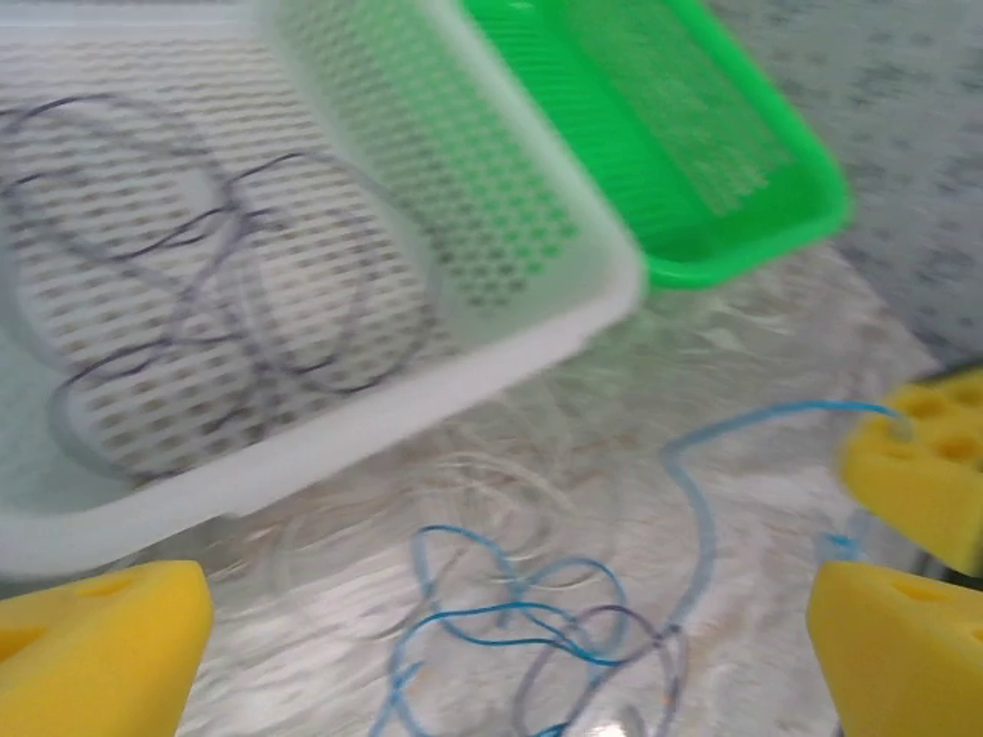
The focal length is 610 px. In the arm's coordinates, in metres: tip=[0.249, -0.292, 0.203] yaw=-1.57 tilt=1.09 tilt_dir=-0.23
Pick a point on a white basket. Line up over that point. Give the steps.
White basket: pixel (438, 275)
Where the gripper would land: (321, 701)
Gap right in the image ≈ 0.027 m
Gap up in the image ≈ 0.213 m
Image right, in the arm's axes = (cos(yaw), sin(yaw)) = (cos(-1.57), sin(-1.57)) = (0.001, -1.000)
Image up, in the arm's axes = (-sin(yaw), cos(yaw)) = (1.000, 0.001)
Move = gap right × image right + gap up × image up = 0.027 × (0.001, -1.000) + 0.213 × (1.000, 0.001) = (0.213, -0.027) m
New position = tip + move = (0.249, -0.292) + (0.213, -0.027) = (0.462, -0.319) m
Length of the move = √(0.213² + (-0.027)²) = 0.215 m
Lined up before moving (within 0.02 m)? 0.215 ≥ 0.02, so no
